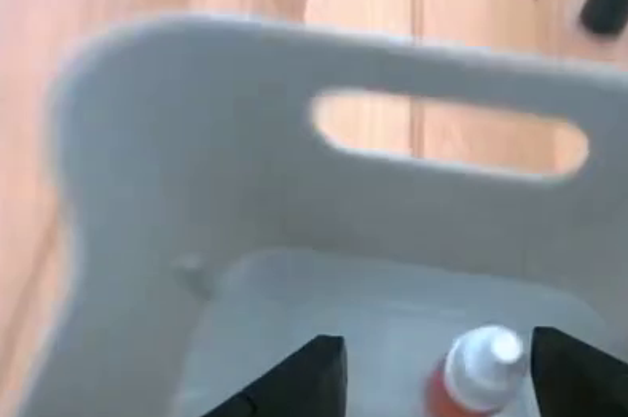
finger-to-white cap at pixel 472,381 gap: 1.0 centimetres
